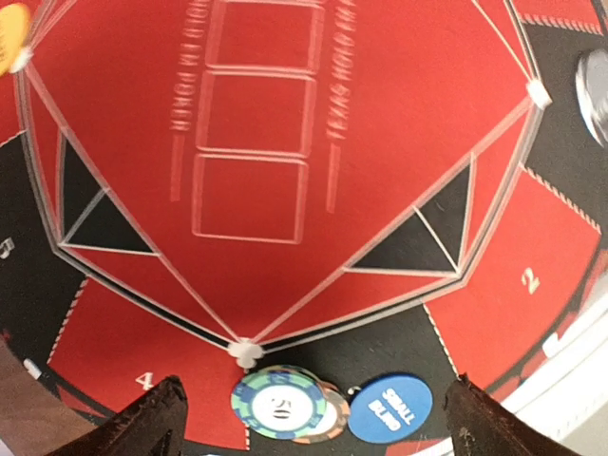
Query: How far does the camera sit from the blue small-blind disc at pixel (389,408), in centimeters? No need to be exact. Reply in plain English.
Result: The blue small-blind disc at pixel (389,408) lies at roughly 15 cm from the camera.
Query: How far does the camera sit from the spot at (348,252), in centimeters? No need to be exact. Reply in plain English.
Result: The spot at (348,252) lies at roughly 14 cm from the camera.
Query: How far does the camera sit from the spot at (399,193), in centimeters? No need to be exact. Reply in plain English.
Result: The spot at (399,193) lies at roughly 14 cm from the camera.
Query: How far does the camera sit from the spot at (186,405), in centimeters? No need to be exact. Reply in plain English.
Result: The spot at (186,405) lies at roughly 10 cm from the camera.
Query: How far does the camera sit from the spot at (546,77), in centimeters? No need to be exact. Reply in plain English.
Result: The spot at (546,77) lies at roughly 13 cm from the camera.
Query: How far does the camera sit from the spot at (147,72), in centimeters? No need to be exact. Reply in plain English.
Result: The spot at (147,72) lies at roughly 12 cm from the camera.
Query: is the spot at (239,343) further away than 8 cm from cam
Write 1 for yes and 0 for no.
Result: 1
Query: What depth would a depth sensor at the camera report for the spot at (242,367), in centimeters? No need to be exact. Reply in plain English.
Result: The distance between the lens and the spot at (242,367) is 15 cm.
